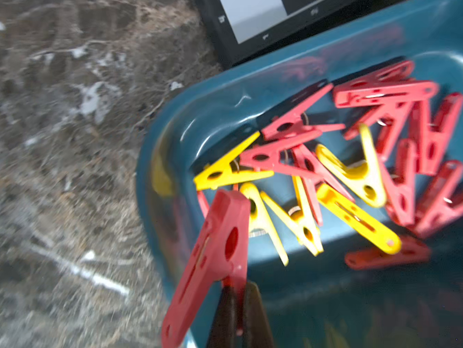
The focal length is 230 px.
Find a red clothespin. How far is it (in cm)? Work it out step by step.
Pixel: (218, 258)
Endpoints: (187, 265), (244, 288)
Span in the image = sqrt((244 - 187)^2 + (288 - 265)^2) = 61 px
Real span ≈ 2.2 cm
Depth = focal length * real span / span in the image = 230 * 2.2 / 61 = 8.3 cm
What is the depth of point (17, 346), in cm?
19.2
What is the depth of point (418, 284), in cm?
15.7
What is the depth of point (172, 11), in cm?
16.8
